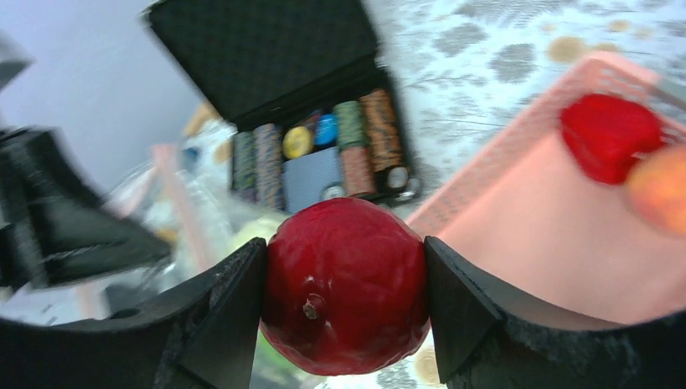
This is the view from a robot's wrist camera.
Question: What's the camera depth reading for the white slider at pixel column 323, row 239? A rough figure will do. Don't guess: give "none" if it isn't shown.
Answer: none

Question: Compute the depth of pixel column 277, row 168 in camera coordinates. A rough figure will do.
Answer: 0.56 meters

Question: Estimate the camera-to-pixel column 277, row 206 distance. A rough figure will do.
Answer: 0.53 meters

